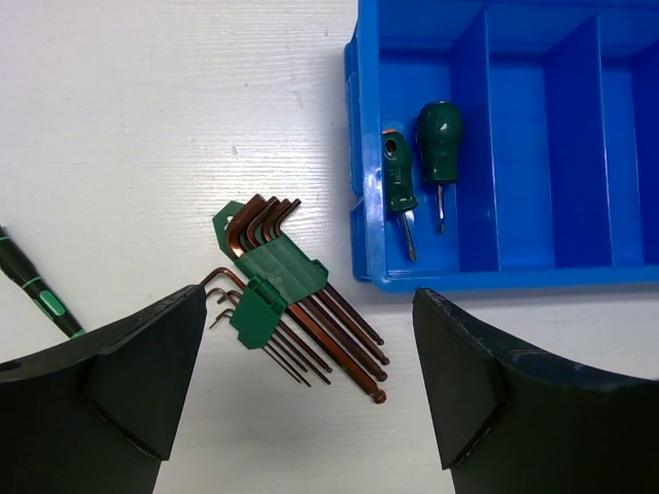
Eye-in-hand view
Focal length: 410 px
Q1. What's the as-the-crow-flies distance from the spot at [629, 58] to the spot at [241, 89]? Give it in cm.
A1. The distance is about 32cm.

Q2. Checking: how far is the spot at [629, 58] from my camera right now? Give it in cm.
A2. 34cm or so.

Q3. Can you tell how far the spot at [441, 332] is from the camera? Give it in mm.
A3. Looks like 114mm.

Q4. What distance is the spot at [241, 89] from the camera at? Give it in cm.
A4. I'd estimate 31cm.

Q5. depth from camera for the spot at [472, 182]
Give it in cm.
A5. Somewhere near 29cm.

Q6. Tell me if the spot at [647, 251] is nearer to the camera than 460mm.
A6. yes

